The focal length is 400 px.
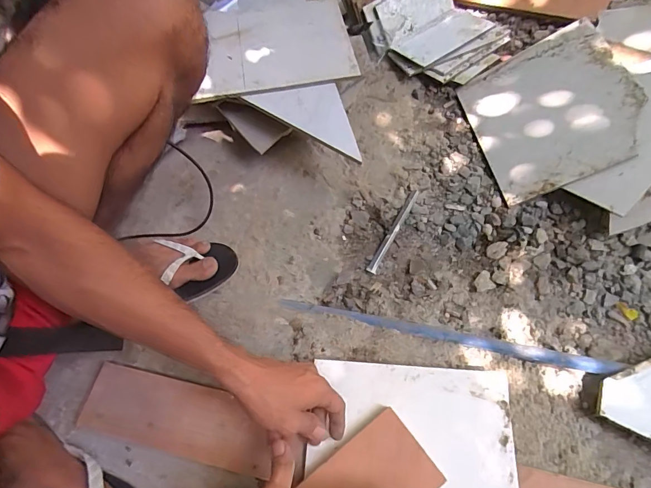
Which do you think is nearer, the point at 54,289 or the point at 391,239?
the point at 54,289

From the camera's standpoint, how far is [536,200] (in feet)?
2.28

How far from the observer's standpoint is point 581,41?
72.0cm

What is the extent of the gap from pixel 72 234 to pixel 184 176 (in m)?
0.42

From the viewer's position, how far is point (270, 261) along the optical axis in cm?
66.0

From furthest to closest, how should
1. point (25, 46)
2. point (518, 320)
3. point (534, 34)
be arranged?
point (534, 34), point (518, 320), point (25, 46)

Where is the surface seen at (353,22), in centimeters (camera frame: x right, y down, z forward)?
(6.1, -47.6, 84.7)

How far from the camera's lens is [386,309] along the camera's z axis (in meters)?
0.62

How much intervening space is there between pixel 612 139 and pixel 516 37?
411mm

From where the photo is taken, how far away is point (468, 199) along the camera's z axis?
717mm

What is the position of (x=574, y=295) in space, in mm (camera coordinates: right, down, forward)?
(396, 82, 630)

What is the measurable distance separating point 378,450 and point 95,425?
1.223ft

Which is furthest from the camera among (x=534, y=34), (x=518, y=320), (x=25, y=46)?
(x=534, y=34)

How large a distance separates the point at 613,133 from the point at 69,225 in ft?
2.53

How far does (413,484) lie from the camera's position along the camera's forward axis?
0.46m

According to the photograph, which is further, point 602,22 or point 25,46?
point 602,22

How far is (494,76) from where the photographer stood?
793 millimetres

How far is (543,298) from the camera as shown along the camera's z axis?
24.90 inches

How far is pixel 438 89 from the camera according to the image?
0.83 metres

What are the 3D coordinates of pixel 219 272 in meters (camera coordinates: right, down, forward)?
(-0.168, 0.045, 0.626)

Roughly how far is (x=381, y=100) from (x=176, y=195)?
452 millimetres

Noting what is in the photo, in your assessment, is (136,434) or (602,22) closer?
(136,434)

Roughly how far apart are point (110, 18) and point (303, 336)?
0.45 metres
